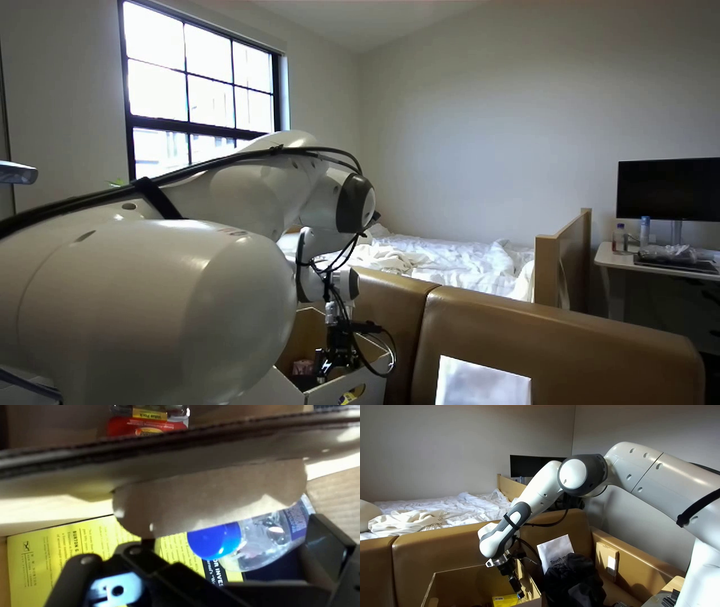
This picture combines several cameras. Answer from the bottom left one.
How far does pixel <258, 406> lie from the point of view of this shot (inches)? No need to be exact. 16 in.
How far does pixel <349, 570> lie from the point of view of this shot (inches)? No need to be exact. 4 in.
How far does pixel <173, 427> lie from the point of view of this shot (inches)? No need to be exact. 13 in.
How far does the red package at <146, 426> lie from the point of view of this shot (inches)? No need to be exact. 13 in.
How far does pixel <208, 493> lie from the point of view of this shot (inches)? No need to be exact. 5 in.
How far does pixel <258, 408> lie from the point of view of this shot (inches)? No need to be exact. 16 in.
